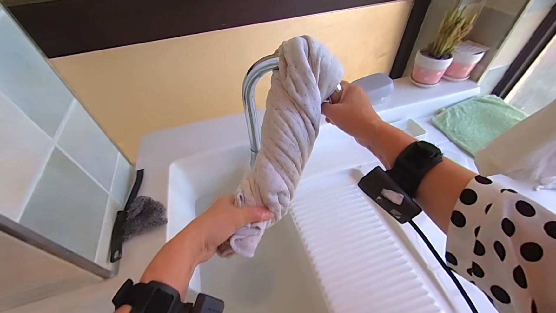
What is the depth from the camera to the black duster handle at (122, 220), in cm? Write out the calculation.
Opposite edges: (136, 170), (112, 262)
True size across the line of sight ≈ 20.2 cm
Apparent size = sqrt((136 - 112)^2 + (262 - 170)^2) = 95 px
Focal length ≈ 240 px
Depth = focal length * true size / apparent size = 240 * 20.2 / 95 = 51.0 cm
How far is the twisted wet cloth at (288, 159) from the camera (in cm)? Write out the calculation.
Opposite edges: (315, 39), (250, 256)
True size across the line of sight ≈ 32.6 cm
Apparent size = sqrt((315 - 250)^2 + (256 - 39)^2) = 227 px
Depth = focal length * true size / apparent size = 240 * 32.6 / 227 = 34.5 cm
